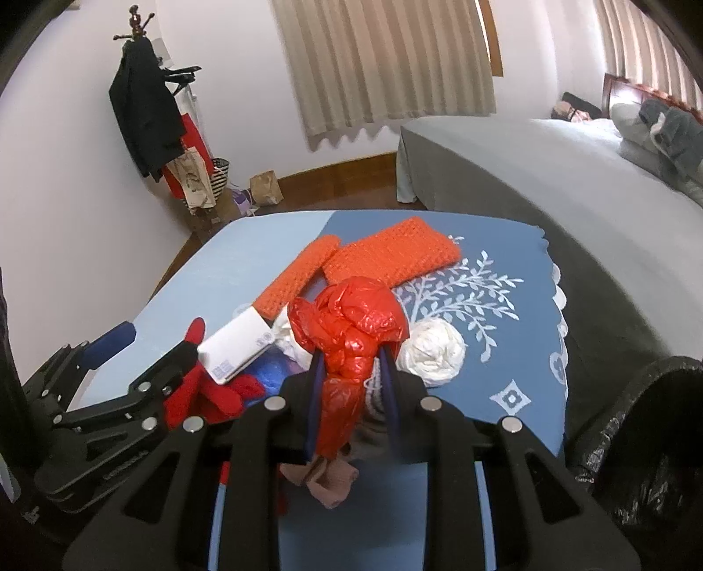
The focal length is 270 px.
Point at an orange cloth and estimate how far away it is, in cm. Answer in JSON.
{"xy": [406, 251], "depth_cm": 29.9}
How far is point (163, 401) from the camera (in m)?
0.101
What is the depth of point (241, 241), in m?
0.453
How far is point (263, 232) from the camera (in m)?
0.458
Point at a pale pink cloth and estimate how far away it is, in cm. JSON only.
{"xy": [328, 480], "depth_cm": 13.1}
